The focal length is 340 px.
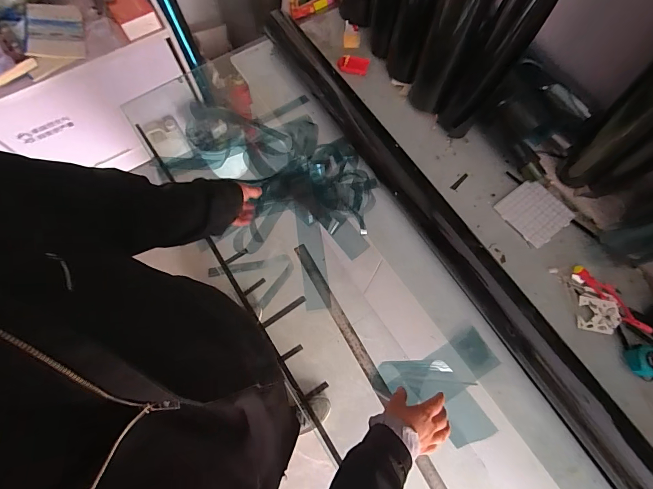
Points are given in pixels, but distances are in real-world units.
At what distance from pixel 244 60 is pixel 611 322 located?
1257 mm

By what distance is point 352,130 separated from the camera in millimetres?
969

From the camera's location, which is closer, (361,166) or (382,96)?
(361,166)

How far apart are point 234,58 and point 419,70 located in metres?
0.60

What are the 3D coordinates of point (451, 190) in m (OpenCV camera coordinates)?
(0.339, -0.145, 0.909)

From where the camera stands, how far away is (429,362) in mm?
709

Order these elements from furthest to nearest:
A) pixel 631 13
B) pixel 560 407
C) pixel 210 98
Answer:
pixel 210 98, pixel 631 13, pixel 560 407

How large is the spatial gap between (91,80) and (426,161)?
4.627 ft

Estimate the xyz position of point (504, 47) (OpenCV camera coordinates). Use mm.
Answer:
(395, -437, 745)

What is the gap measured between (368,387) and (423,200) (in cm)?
86.6

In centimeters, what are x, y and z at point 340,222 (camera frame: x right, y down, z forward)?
(3.6, -5.8, 87.3)

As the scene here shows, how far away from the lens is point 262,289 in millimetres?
1577

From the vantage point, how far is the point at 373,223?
0.92 meters

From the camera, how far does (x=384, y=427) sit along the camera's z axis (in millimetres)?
532

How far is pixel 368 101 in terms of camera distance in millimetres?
1021

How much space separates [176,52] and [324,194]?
989 mm

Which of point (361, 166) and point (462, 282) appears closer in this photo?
point (462, 282)

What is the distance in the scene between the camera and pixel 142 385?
0.679ft

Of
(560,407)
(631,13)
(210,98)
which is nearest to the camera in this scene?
(560,407)

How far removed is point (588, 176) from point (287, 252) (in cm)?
118.6

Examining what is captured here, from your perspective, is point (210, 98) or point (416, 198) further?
point (210, 98)

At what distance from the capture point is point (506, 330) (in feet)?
2.48

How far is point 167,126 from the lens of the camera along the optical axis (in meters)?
1.63
